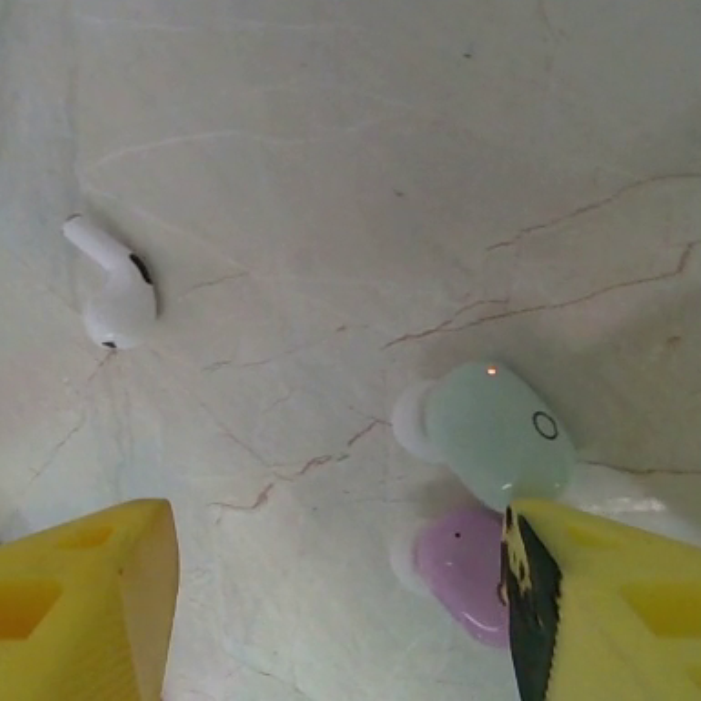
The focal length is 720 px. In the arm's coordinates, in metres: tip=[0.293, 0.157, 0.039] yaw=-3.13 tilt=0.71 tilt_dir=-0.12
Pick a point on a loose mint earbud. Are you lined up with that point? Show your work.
Loose mint earbud: at (490, 434)
Spot straight below the gripper: (426, 460)
Error right in the image ≈ 0.009 m
Error up in the image ≈ 0.009 m
Image right, in the arm's axes = (cos(yaw), sin(yaw)) = (cos(-3.13), sin(-3.13)) = (-1.000, -0.012)
Image up, in the arm's axes = (-sin(yaw), cos(yaw)) = (0.012, -1.000)
Move = error right × image right + error up × image up = 0.009 × (-1.000, -0.012) + 0.009 × (0.012, -1.000) = (-0.009, -0.009) m
Target = tip + move = (0.293, 0.157) + (-0.009, -0.009) = (0.284, 0.148) m
Distance to move = √((-0.009)² + (-0.009)²) = 0.013 m
Lined up (within 0.02 m)? 0.013 < 0.02, so yes
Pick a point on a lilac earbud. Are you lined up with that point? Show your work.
Lilac earbud: at (459, 565)
Spot straight below the gripper: (426, 460)
Error right in the image ≈ 0.008 m
Error up in the image ≈ -0.013 m
Image right, in the arm's axes = (cos(yaw), sin(yaw)) = (cos(-3.13), sin(-3.13)) = (-1.000, -0.012)
Image up, in the arm's axes = (-sin(yaw), cos(yaw)) = (0.012, -1.000)
Move = error right × image right + error up × image up = 0.008 × (-1.000, -0.012) + (-0.013) × (0.012, -1.000) = (-0.008, 0.013) m
Target = tip + move = (0.293, 0.157) + (-0.008, 0.013) = (0.285, 0.170) m
Distance to move = √((-0.008)² + 0.013²) = 0.015 m
Lined up (within 0.02 m)? 0.015 < 0.02, so yes
